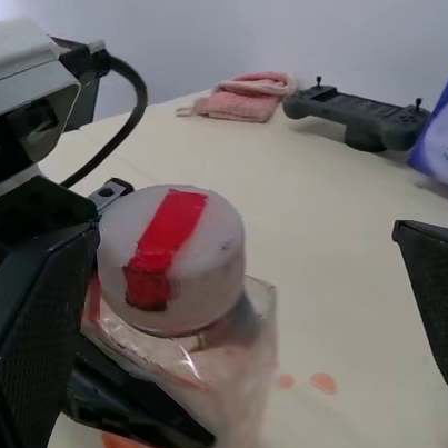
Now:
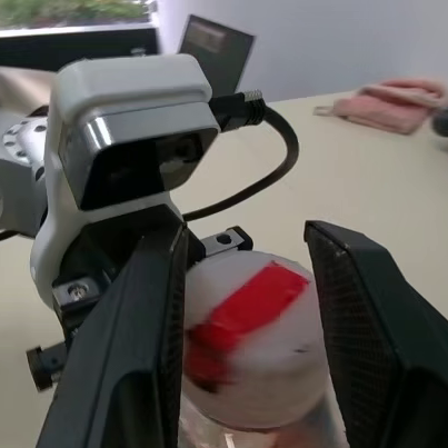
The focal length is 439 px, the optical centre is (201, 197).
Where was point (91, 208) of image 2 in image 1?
moved
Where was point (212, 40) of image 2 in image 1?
hidden
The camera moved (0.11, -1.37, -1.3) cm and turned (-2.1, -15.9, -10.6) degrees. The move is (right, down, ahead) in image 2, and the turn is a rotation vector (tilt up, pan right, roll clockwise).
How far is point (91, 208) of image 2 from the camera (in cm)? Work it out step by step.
Match in image 1: it moved, so can't triangulate
Depth ≈ 13.5 cm
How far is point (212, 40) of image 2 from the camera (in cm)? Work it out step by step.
Match in image 1: hidden, so can't triangulate
Depth ≈ 109.6 cm
